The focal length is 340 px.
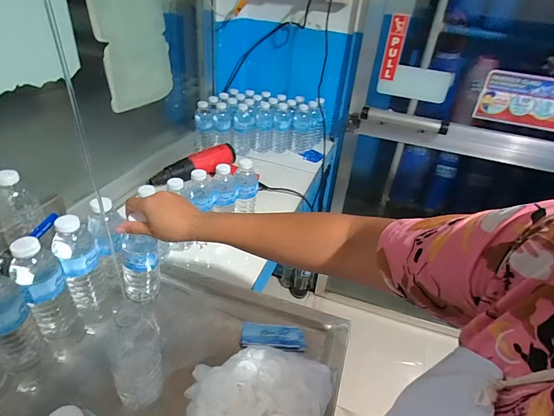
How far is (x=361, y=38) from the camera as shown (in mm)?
1087

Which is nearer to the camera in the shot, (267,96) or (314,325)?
(314,325)

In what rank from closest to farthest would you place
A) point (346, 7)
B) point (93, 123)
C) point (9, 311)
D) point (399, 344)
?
point (9, 311), point (93, 123), point (346, 7), point (399, 344)

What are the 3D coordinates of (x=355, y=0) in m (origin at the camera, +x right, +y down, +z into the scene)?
(0.247, -0.652, 1.068)

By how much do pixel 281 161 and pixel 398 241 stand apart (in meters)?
0.857

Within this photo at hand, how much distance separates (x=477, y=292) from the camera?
279 mm

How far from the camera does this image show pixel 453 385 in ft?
0.830

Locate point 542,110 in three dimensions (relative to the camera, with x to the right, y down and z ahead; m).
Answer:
(0.850, -0.312, 1.060)

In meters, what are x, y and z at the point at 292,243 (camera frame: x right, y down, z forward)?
(0.021, 0.047, 0.450)

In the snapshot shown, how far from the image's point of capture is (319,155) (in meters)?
1.246

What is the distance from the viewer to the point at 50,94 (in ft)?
2.935

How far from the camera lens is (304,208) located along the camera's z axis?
1037mm

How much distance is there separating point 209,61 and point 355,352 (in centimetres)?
139.7

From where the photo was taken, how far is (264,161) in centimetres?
114.4

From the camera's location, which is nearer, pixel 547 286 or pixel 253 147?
pixel 547 286

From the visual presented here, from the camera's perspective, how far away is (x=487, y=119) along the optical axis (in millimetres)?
1118

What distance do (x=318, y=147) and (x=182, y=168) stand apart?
0.549m

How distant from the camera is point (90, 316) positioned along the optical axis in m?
0.598

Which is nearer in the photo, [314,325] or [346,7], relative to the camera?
[314,325]

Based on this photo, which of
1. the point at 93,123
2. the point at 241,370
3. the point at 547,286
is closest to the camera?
the point at 547,286

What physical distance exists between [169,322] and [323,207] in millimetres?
1021

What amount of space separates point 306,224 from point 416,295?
0.162 meters

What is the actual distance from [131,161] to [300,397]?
906mm
